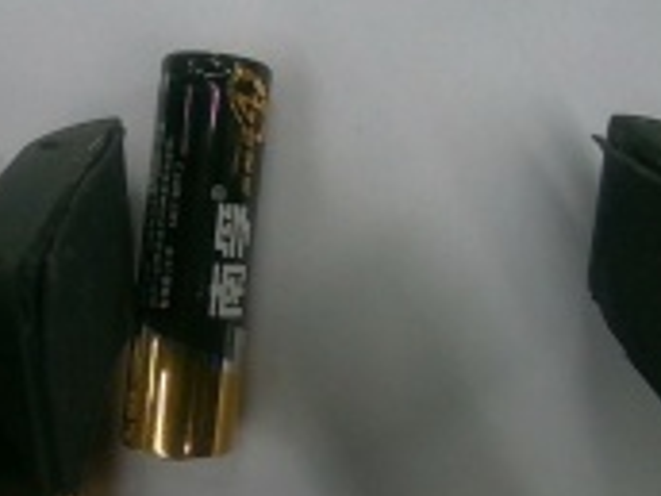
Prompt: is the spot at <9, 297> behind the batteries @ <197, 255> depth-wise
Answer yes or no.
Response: no

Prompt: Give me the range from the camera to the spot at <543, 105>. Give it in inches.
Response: 4.3 inches

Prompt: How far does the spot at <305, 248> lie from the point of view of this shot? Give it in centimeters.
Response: 11.1 centimeters

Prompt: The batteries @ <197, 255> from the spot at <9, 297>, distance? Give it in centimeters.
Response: 3.7 centimeters

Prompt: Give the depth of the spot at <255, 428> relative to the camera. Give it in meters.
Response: 0.111 meters

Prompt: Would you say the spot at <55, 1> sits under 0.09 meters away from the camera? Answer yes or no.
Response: no

